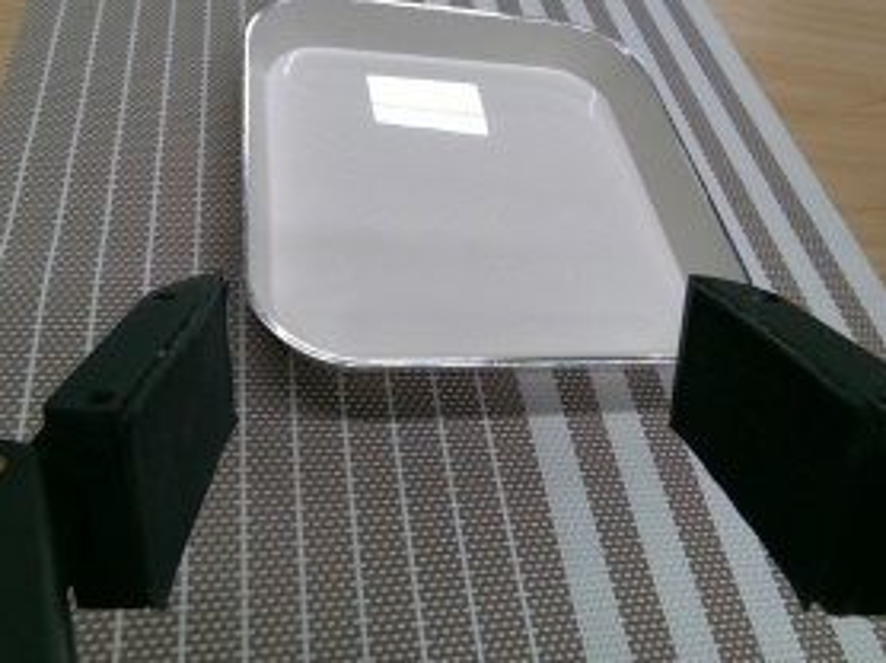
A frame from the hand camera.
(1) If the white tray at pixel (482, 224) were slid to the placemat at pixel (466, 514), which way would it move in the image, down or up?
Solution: down
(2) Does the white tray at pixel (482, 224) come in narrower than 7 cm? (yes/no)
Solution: no
